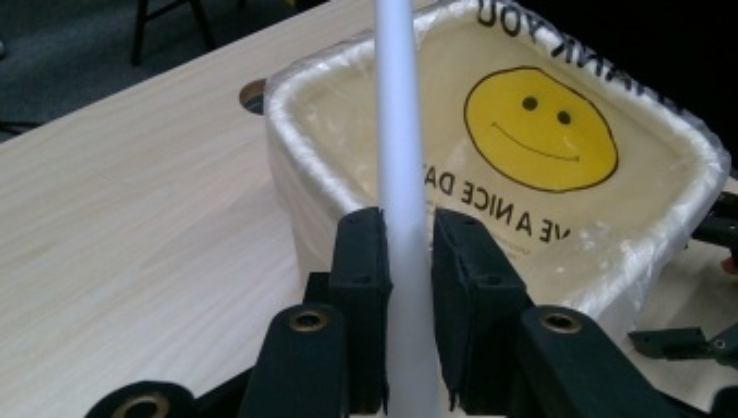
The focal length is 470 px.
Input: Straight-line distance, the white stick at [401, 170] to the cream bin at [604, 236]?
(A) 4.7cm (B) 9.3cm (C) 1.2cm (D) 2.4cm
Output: (B) 9.3cm
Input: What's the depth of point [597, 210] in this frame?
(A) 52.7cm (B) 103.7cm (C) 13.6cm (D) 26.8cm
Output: (D) 26.8cm
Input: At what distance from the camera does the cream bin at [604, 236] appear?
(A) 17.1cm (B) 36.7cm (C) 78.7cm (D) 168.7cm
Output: (A) 17.1cm
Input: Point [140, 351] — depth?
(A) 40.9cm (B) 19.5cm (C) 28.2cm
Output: (C) 28.2cm
